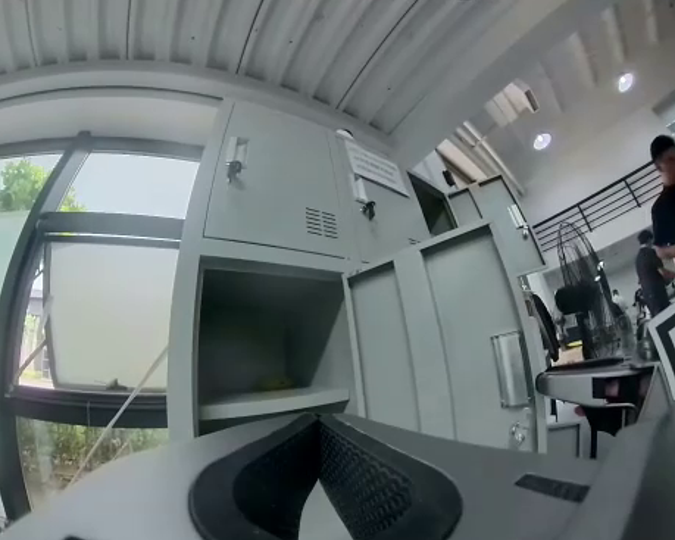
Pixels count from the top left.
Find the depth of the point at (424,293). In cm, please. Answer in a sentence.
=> It's 31.2 centimeters away.
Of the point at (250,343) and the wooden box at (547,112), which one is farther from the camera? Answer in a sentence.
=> No wooden box in view, so I can't say.
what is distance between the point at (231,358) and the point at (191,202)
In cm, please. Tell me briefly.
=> Somewhere around 46.8 centimeters.
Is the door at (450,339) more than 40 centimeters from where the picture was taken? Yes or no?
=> no
